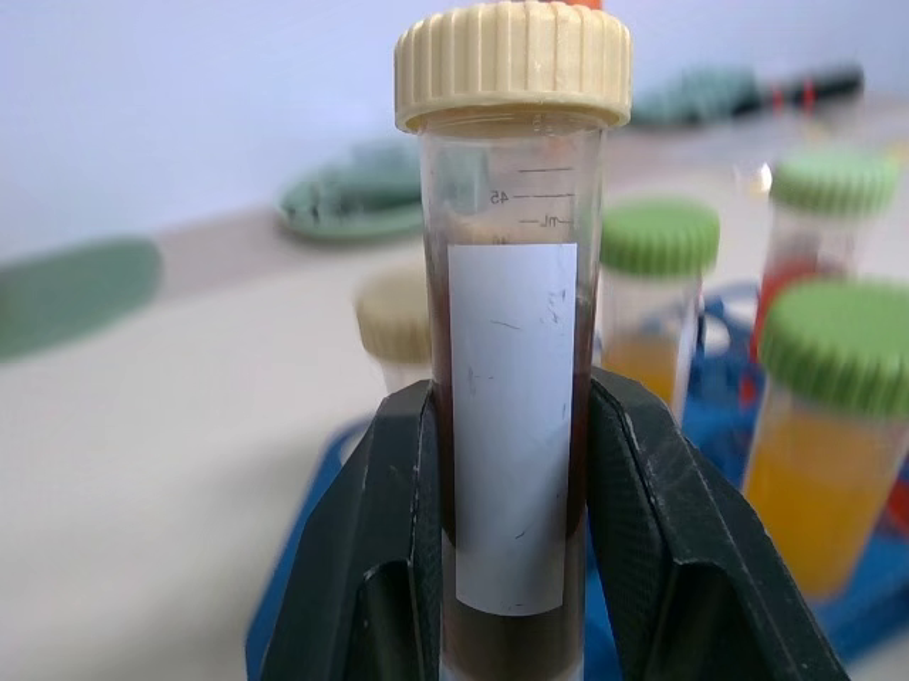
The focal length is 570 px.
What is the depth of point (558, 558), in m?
0.086
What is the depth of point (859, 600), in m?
0.143
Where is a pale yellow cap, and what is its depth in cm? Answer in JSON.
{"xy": [554, 56], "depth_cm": 6.6}
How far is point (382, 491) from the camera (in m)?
0.067
